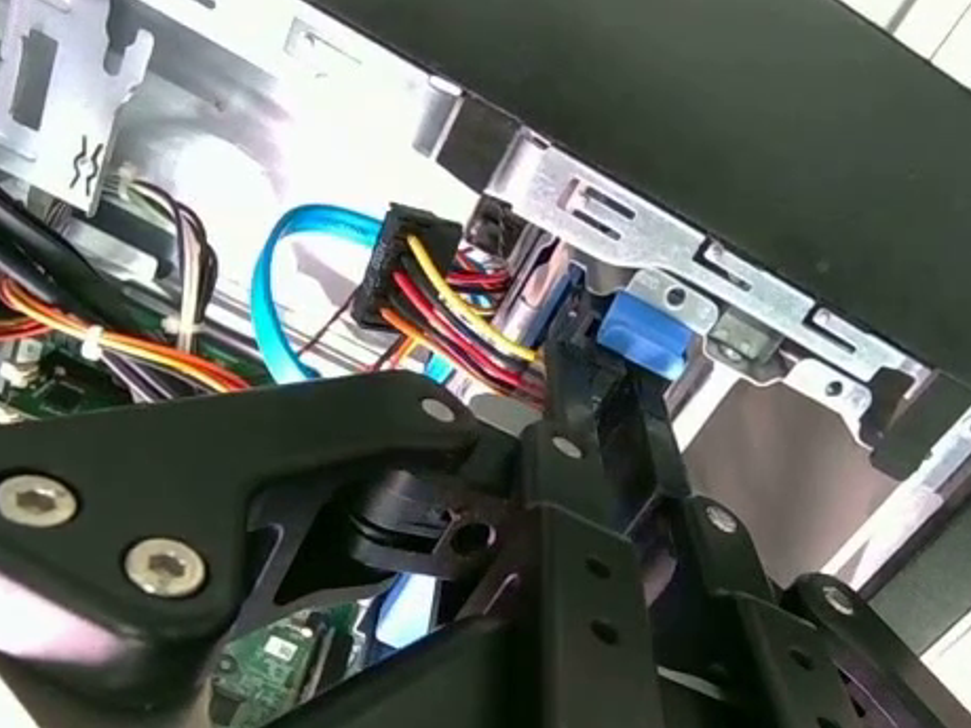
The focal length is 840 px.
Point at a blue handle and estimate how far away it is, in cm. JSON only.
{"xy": [638, 336], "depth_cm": 15.0}
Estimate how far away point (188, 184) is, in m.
0.300
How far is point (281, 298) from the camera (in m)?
0.321
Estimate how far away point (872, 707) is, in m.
0.106
